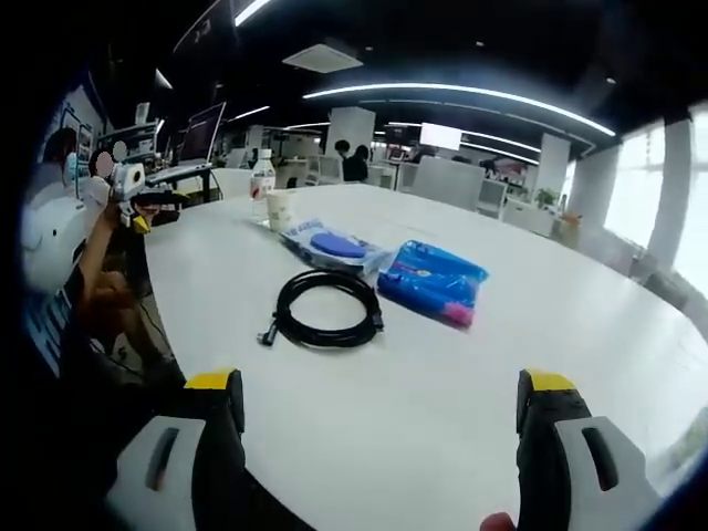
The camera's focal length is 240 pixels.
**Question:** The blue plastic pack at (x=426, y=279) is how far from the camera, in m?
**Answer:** around 0.297 m

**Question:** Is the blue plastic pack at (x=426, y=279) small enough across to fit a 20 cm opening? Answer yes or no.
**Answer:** yes

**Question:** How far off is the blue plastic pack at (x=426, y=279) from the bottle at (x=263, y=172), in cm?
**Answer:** around 41.9 cm

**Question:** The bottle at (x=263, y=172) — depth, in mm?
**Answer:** around 449 mm

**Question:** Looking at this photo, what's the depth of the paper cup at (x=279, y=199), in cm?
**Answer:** around 43.0 cm

